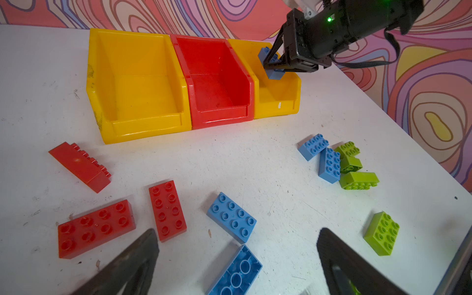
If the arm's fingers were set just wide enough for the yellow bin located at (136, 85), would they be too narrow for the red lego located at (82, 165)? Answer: no
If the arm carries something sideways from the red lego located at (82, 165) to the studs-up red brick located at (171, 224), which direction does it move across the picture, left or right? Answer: right
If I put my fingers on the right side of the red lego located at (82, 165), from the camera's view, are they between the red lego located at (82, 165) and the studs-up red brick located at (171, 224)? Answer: yes
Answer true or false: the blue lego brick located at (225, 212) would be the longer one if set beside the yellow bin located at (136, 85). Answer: false
